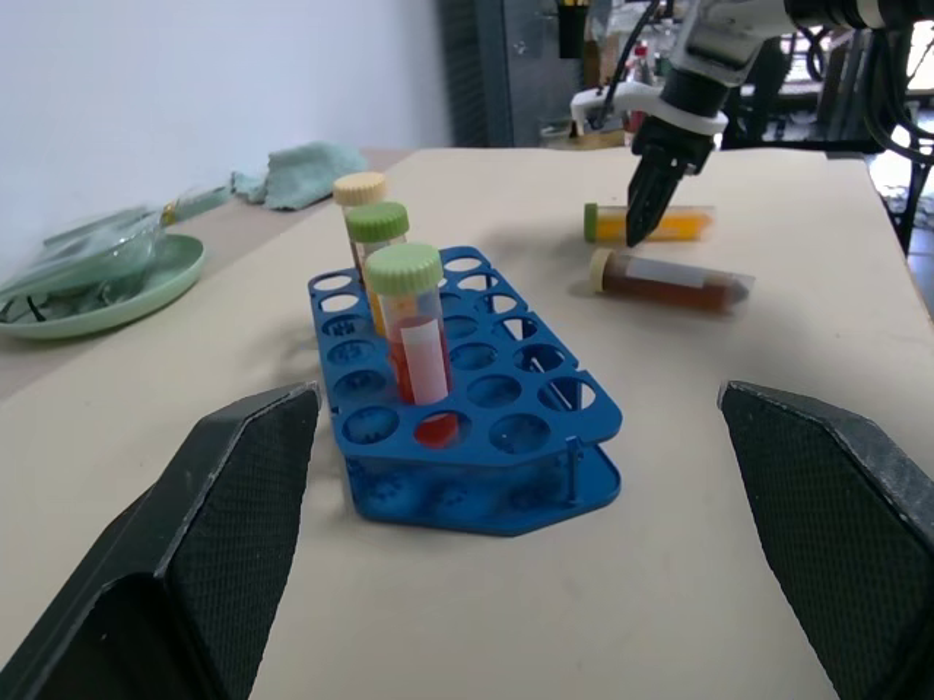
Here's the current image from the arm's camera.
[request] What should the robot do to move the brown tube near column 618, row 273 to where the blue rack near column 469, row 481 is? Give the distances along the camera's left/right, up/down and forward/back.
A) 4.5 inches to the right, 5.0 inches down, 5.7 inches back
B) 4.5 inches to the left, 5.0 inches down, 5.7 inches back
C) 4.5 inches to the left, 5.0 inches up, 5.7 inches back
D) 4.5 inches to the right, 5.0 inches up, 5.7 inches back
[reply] B
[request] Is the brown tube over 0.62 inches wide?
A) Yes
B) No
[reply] A
